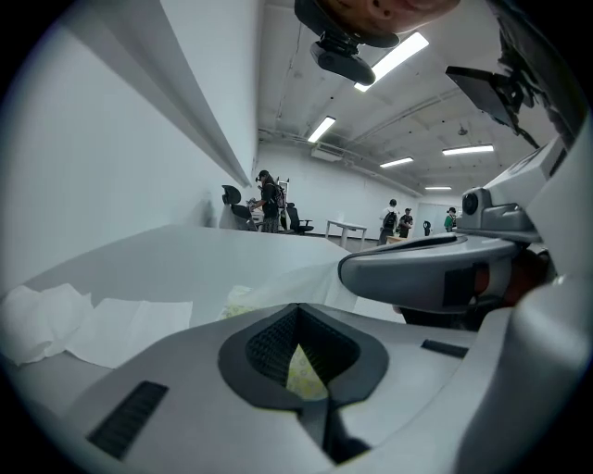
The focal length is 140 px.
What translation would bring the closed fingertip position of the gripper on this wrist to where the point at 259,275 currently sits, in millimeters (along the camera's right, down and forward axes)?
(-107, 54, 259)

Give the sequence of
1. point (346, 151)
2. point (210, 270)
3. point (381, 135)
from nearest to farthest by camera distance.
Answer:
point (210, 270) < point (381, 135) < point (346, 151)

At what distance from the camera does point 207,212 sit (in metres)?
1.259

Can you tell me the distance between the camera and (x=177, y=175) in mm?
677

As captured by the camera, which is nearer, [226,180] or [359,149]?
[226,180]

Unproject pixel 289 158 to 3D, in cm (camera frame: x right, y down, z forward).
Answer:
(-20.6, -242.2, 401.7)

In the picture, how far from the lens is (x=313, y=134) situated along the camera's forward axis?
282.4cm

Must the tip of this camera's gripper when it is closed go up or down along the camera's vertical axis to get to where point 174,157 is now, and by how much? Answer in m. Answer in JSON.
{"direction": "up", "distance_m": 0.519}

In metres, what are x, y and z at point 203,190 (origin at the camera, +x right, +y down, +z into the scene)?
(-0.849, -0.423, 1.109)

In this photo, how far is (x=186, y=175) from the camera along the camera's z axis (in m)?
0.788

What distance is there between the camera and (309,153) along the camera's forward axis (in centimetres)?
409.6

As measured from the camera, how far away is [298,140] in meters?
3.507

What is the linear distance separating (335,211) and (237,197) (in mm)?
3965

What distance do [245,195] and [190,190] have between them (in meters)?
2.639

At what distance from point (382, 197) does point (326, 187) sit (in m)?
2.409

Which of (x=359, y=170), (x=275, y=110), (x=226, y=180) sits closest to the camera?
(x=226, y=180)

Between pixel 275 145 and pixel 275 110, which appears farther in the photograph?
pixel 275 145

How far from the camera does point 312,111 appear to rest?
246.2 centimetres

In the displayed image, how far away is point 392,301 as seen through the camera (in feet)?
0.217

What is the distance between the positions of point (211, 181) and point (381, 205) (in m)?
5.620

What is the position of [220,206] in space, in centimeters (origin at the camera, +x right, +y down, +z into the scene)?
(-98.1, -38.1, 165.3)

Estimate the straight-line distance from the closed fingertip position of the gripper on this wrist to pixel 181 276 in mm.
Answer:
331

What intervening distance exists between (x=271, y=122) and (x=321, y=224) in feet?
10.873

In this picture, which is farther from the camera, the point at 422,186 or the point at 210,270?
the point at 422,186

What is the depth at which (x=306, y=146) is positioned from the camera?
3.977 meters

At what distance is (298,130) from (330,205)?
8.269 ft

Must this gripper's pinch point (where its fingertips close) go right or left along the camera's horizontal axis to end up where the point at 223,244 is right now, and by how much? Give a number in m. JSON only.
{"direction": "left", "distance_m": 0.304}
